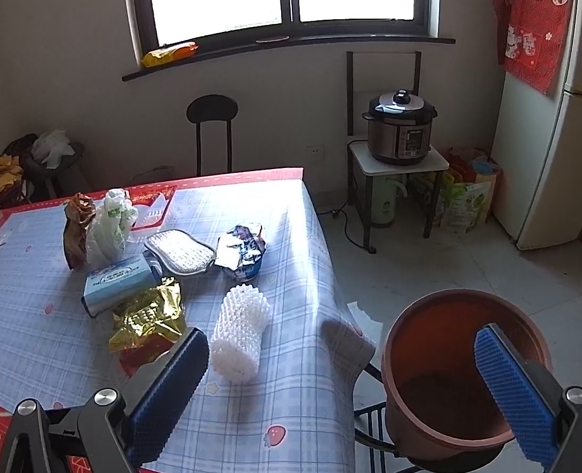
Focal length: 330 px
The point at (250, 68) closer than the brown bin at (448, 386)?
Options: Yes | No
No
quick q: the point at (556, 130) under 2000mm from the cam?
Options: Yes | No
Yes
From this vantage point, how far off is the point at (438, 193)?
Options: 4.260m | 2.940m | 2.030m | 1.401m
1.401m
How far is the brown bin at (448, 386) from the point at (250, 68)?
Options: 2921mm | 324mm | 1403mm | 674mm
1403mm
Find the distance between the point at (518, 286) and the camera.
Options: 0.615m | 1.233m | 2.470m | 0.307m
1.233m
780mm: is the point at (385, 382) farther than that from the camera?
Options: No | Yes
No
